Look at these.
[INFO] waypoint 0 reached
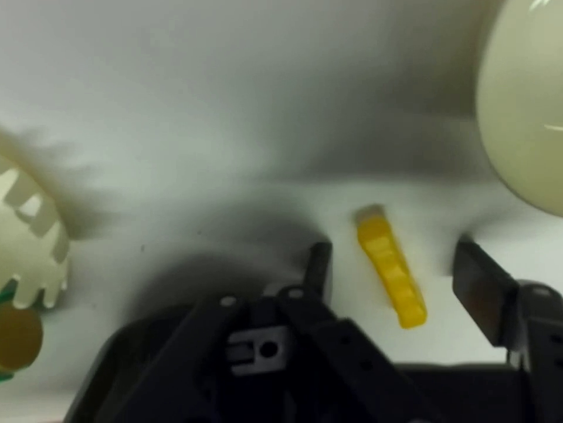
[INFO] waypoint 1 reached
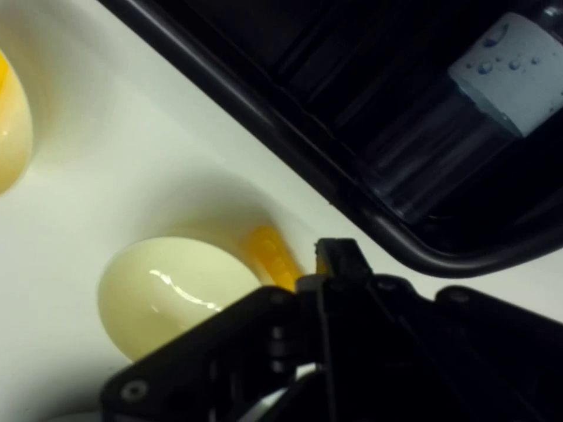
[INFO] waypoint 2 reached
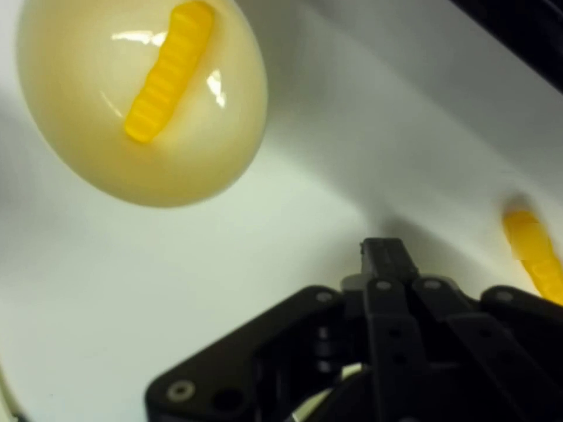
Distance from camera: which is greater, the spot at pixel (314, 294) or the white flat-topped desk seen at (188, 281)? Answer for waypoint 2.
white flat-topped desk seen at (188, 281)

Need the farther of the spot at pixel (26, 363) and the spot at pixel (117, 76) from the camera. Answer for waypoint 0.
spot at pixel (26, 363)

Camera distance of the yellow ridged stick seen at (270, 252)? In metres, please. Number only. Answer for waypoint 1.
0.208

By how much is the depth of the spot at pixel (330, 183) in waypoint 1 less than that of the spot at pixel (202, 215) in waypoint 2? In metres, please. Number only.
0.029

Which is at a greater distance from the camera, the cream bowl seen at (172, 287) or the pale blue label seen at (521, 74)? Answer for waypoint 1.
cream bowl

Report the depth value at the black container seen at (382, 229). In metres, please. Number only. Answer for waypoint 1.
0.171

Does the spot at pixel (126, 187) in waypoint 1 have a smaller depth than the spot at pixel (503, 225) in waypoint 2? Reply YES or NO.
NO

